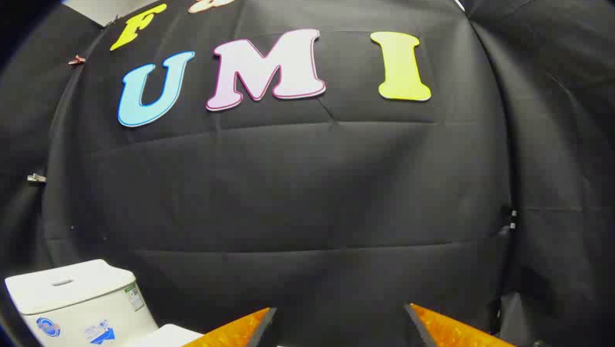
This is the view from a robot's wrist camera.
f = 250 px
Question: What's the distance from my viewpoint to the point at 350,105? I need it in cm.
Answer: 69.6 cm

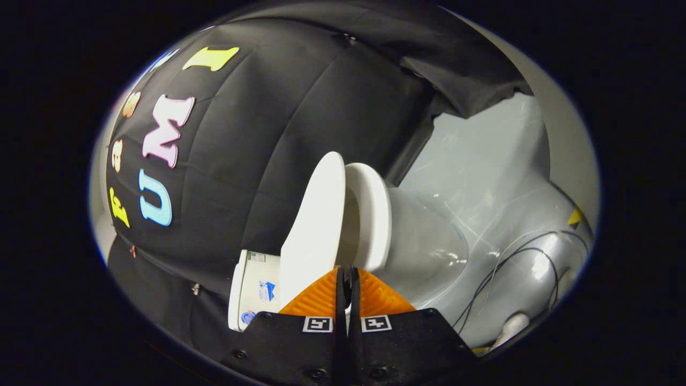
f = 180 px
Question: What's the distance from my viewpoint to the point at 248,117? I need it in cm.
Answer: 52.8 cm

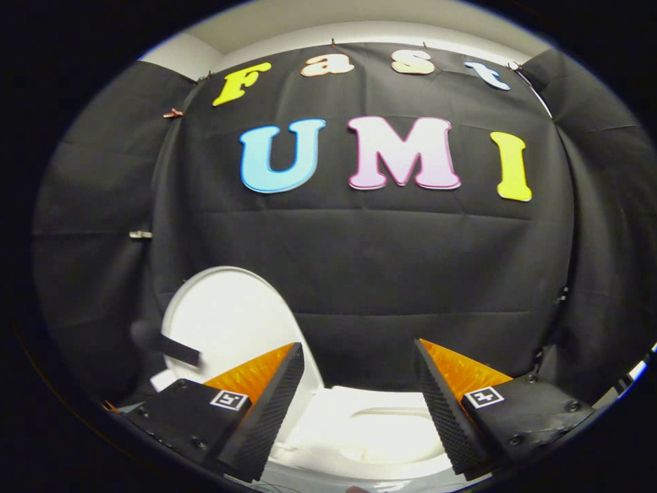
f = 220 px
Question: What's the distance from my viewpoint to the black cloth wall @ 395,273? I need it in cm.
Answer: 68.0 cm

